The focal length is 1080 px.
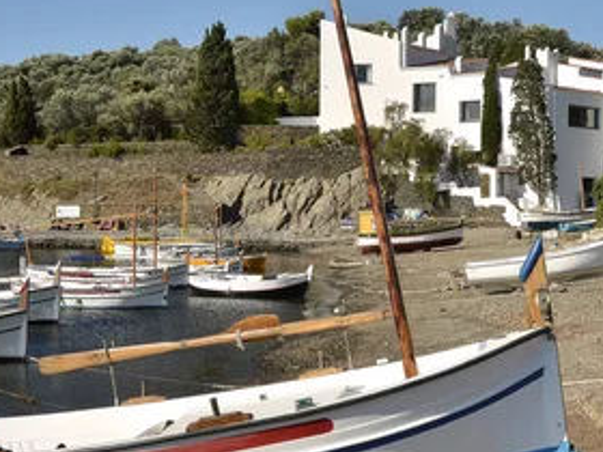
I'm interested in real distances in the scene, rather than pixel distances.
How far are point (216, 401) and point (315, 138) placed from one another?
192 feet

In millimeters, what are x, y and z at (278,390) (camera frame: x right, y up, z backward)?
(-217, -1601, -10486)

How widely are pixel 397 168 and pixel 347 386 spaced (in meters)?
52.1

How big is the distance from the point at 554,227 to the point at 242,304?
18.9 metres

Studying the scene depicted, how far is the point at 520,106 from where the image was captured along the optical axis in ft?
189

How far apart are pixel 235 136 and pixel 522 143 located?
2248 cm

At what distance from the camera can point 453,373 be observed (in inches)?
329

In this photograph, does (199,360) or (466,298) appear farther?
(466,298)

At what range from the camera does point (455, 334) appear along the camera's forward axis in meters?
23.7

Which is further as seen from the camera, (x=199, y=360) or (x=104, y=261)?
(x=104, y=261)

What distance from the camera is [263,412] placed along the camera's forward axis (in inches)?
390

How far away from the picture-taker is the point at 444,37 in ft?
233

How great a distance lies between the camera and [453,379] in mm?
8415

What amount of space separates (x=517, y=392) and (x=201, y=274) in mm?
33360

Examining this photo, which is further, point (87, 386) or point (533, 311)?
point (87, 386)

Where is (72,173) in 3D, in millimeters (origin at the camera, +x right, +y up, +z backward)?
(-15852, 3655, -75599)

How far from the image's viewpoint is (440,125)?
63714mm

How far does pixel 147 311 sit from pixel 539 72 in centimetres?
2906

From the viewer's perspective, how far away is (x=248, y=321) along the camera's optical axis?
35.3ft

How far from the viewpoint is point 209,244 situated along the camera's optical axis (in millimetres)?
54327

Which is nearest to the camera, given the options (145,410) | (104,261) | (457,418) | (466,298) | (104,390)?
(457,418)

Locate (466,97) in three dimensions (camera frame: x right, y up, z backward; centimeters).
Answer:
(969, 753, -6289)

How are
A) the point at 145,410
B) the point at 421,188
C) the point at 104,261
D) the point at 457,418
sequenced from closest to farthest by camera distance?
the point at 457,418, the point at 145,410, the point at 104,261, the point at 421,188
